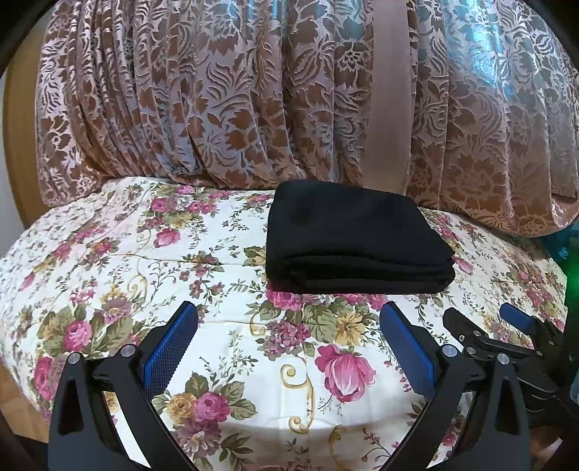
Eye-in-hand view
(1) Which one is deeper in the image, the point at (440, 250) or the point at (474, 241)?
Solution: The point at (474, 241).
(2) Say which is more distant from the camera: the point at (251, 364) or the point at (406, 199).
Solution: The point at (406, 199).
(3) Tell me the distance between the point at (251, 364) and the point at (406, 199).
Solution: 40.0 cm.
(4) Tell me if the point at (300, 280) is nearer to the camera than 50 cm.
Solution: Yes.
